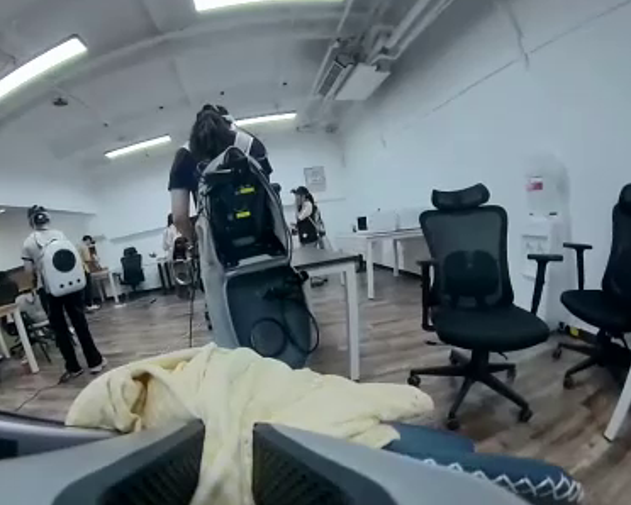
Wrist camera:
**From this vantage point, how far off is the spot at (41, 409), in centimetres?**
around 85.3 centimetres

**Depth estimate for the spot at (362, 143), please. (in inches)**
around 184.4 inches

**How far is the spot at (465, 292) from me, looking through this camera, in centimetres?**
around 142.4 centimetres

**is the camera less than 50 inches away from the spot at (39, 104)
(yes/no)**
no

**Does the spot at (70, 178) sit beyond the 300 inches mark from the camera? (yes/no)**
no

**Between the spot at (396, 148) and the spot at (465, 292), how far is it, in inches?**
around 114.8 inches

